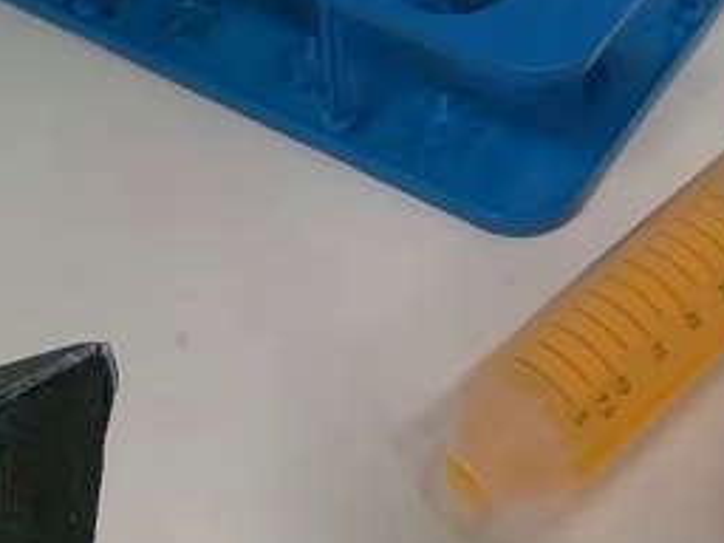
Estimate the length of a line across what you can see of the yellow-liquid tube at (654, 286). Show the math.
Actual size ≈ 2.9 cm
Edges: (616, 245), (721, 357)
Apparent size = √((721 − 616)² + (357 − 245)²) = 154 px
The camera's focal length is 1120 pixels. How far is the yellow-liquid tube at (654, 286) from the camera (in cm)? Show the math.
Distance = focal length × actual size ÷ apparent size = 1120 × 2.9 ÷ 154 = 21.1 cm
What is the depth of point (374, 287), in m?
0.23
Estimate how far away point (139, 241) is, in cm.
23.5
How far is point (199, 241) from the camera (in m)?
0.24
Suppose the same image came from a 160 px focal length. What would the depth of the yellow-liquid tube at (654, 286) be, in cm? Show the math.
Distance = focal length × actual size ÷ apparent size = 160 × 2.9 ÷ 154 = 3.0 cm
